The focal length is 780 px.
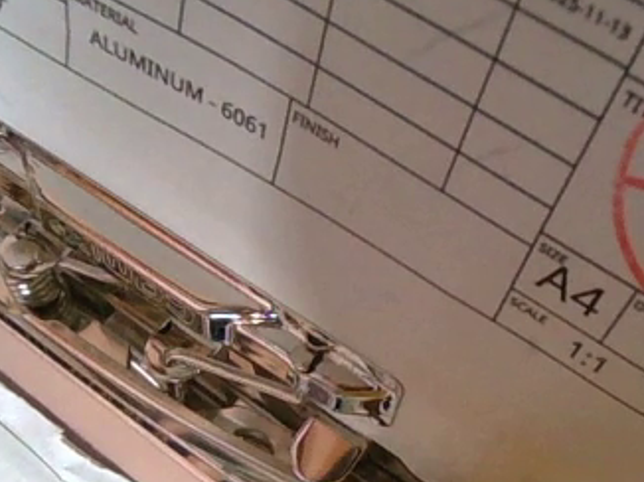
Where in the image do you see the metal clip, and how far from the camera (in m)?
(135, 289), 0.107 m

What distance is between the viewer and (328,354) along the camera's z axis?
90 mm

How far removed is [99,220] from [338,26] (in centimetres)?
4.9

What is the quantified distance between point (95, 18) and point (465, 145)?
4.1 cm

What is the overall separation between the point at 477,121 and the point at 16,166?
6.8 centimetres

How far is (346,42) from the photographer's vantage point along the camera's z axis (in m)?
0.066

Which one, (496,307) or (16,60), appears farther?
(16,60)

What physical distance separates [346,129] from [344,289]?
0.062 feet

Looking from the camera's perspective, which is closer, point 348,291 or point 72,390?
point 348,291

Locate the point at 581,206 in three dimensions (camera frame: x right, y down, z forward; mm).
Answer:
(21, -3, 61)

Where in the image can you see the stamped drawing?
[589, 30]

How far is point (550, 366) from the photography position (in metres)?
0.070

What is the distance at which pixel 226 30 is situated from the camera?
0.239 ft

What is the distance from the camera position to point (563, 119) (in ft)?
0.189

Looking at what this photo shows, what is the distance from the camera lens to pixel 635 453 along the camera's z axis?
6.8 cm

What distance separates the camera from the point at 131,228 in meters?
0.100

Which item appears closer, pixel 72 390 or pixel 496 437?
pixel 496 437

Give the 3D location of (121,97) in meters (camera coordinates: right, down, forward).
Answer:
(-0.021, -0.015, 0.087)

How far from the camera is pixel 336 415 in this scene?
9.5 centimetres
